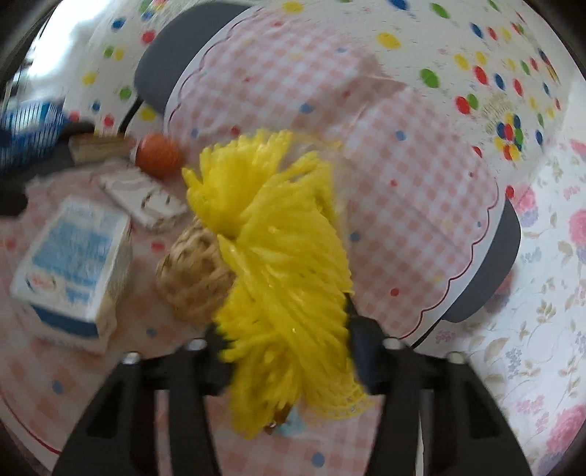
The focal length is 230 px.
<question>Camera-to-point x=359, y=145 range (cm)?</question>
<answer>In camera coordinates, point x=359, y=145 has a depth of 26.1 centimeters.</answer>
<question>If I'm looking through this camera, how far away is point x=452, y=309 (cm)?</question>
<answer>The distance between the lens and point x=452, y=309 is 30.8 centimeters.</answer>
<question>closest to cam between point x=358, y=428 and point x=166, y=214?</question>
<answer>Between point x=358, y=428 and point x=166, y=214, the one closer to the camera is point x=358, y=428.</answer>
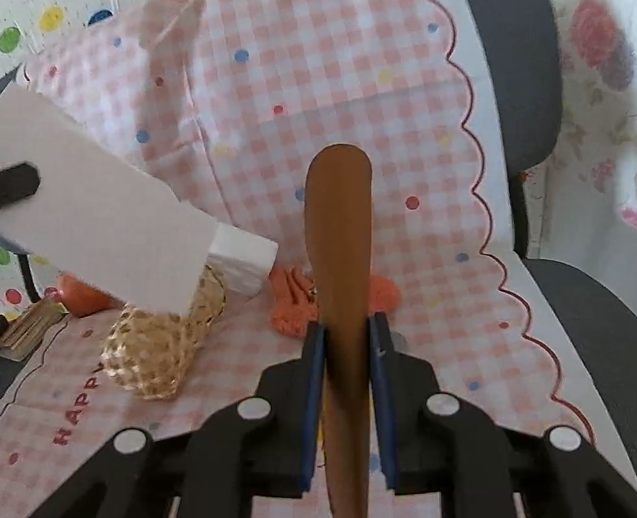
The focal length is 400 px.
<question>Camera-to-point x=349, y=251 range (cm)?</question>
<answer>In camera coordinates, point x=349, y=251 has a depth of 12.5 centimeters.</answer>
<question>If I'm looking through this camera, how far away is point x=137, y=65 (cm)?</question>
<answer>The distance between the lens and point x=137, y=65 is 35.7 centimeters.</answer>
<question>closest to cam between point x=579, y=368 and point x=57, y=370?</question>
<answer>Between point x=579, y=368 and point x=57, y=370, the one closer to the camera is point x=579, y=368.</answer>
